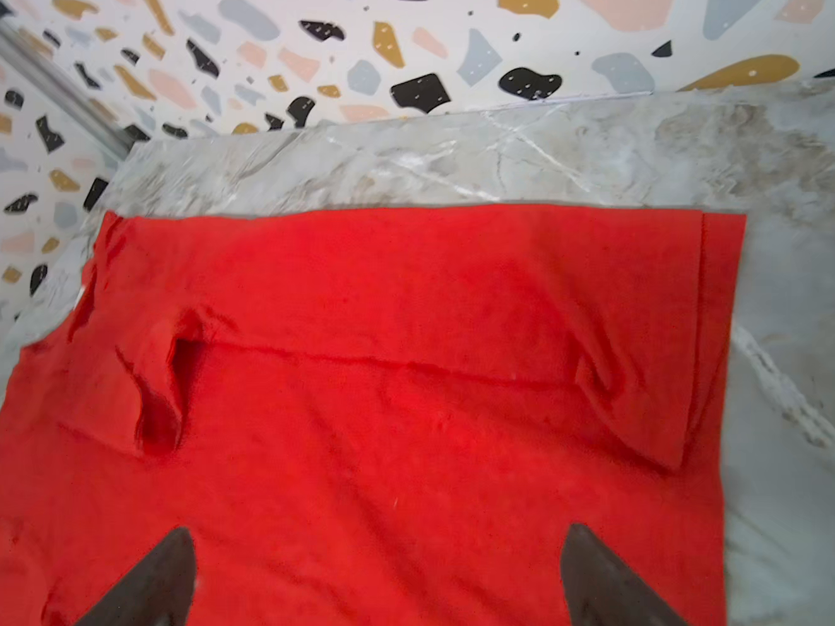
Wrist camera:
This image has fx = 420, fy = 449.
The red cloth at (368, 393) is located 0.180m from the end effector's fingertips.
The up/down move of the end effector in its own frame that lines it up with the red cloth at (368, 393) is 0.085m down.
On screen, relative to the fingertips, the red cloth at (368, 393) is higher.
